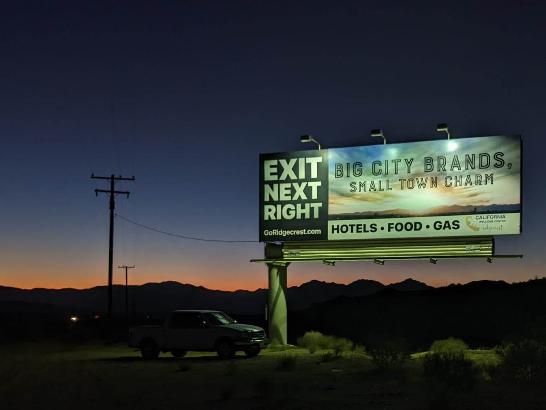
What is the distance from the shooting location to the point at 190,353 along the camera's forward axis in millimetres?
28397

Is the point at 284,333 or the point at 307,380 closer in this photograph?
the point at 307,380

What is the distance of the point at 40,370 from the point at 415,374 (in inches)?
495

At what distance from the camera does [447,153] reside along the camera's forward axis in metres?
25.4

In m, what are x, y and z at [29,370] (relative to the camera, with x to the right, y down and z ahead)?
(-7.88, 5.36, 22.49)

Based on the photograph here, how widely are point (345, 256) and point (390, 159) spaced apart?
4.33m

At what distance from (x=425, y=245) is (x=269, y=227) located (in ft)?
21.6

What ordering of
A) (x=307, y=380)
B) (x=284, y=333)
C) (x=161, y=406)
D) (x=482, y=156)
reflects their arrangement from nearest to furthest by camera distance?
(x=161, y=406) → (x=307, y=380) → (x=482, y=156) → (x=284, y=333)

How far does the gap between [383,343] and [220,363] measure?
5.82 metres

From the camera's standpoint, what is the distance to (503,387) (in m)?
13.5

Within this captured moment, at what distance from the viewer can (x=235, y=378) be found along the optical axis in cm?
1751

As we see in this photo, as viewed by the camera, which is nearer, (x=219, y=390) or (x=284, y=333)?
(x=219, y=390)

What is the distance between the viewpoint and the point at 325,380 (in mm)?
16311

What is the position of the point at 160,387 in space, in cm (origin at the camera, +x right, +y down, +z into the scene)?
(-269, 438, 1644)

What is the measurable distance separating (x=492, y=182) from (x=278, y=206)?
8746 mm

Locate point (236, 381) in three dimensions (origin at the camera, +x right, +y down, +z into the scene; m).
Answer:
(-0.90, 4.37, 16.77)

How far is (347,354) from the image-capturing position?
24107 mm

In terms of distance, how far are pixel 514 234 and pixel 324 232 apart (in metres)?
7.40

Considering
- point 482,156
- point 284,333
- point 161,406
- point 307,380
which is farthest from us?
point 284,333

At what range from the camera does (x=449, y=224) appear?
2510 centimetres

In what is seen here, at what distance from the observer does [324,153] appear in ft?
90.2

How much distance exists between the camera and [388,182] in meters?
26.3

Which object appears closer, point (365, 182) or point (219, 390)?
point (219, 390)
